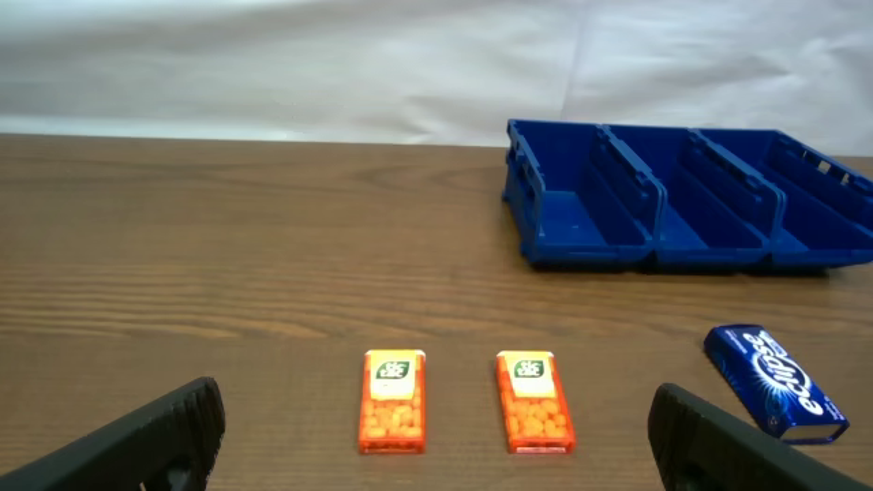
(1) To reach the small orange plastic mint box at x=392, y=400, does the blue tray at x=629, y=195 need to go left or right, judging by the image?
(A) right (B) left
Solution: (B) left
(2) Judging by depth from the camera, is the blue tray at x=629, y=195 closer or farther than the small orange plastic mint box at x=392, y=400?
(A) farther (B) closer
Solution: (A) farther
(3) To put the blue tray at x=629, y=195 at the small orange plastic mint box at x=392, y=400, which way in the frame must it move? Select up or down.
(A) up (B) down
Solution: (B) down
